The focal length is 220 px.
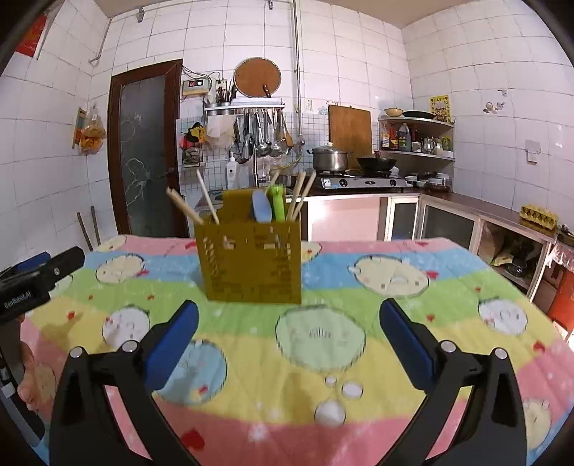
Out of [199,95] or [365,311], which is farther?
[199,95]

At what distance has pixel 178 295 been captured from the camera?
1.095 feet

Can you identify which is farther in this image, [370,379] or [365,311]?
[365,311]

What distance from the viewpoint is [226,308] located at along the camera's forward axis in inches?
12.19

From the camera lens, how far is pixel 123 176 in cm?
135.2

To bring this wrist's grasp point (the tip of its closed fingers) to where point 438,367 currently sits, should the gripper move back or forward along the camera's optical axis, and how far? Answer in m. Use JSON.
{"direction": "back", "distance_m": 0.075}

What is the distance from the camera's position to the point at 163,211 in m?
1.539

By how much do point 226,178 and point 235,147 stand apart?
240mm

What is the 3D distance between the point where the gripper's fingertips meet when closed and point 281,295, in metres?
0.195

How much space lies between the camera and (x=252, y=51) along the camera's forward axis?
128.9 cm

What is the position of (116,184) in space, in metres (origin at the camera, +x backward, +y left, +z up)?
(-1.343, 1.371, 0.406)

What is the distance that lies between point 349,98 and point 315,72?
0.386 meters

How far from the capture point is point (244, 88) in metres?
1.375

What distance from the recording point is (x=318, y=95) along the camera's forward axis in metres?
1.552

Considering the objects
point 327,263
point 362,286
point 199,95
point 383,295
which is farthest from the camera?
point 199,95

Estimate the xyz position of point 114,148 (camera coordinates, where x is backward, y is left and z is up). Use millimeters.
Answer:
(-1245, 1368, 687)

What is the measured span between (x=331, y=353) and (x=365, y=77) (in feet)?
7.321

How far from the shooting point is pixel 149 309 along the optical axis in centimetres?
29.4

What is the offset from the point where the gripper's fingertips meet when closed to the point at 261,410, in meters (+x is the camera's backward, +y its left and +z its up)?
(-0.027, 0.025, -0.127)

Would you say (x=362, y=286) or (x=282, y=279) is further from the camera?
(x=362, y=286)

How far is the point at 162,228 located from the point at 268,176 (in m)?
0.941

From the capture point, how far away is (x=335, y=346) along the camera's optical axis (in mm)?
233

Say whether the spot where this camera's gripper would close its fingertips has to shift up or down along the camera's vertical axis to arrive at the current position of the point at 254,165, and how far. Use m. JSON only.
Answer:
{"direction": "up", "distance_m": 0.544}

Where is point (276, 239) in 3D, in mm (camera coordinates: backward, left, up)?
(-293, 16, -5)

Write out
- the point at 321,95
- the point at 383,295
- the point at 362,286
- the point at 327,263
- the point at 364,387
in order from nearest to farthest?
the point at 364,387
the point at 383,295
the point at 362,286
the point at 327,263
the point at 321,95

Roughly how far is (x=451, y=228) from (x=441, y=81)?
1.507 m

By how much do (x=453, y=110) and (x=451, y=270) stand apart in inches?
77.41
